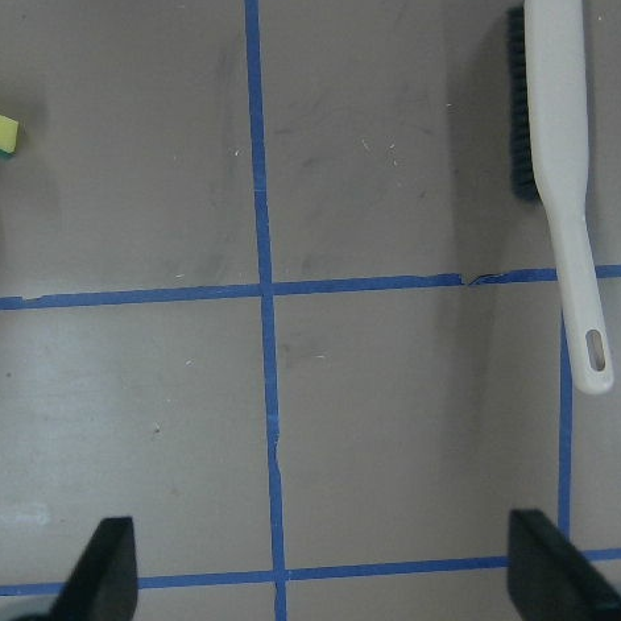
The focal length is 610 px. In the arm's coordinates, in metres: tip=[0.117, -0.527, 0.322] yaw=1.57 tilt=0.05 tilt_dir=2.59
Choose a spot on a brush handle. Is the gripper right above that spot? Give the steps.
Brush handle: pixel (592, 369)
Going straight down, the gripper lands at: (279, 356)
Error right in the image ≈ 0.203 m
Error up in the image ≈ -0.003 m
Image right, in the arm's axes = (cos(yaw), sin(yaw)) = (cos(1.57), sin(1.57)) = (0.001, 1.000)
Image up, in the arm's axes = (-sin(yaw), cos(yaw)) = (-1.000, 0.001)
Move = error right × image right + error up × image up = 0.203 × (0.001, 1.000) + (-0.003) × (-1.000, 0.001) = (0.003, 0.203) m
Target = tip + move = (0.117, -0.527) + (0.003, 0.203) = (0.120, -0.324) m
Length of the move = √(0.003² + 0.203²) = 0.203 m
Lined up (within 0.02 m)? 0.203 ≥ 0.02, so no
